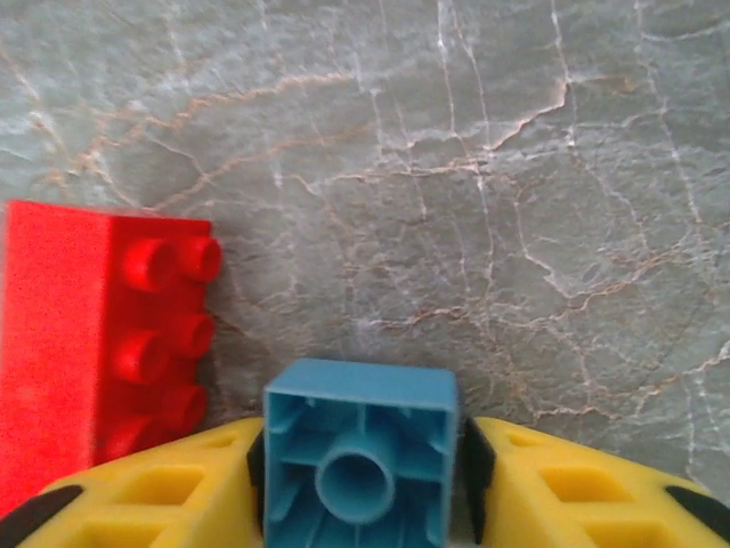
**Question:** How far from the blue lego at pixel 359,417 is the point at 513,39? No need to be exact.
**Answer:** 8 centimeters

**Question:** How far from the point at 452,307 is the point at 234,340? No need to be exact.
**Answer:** 5 centimeters

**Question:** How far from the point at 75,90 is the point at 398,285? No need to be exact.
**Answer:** 9 centimeters

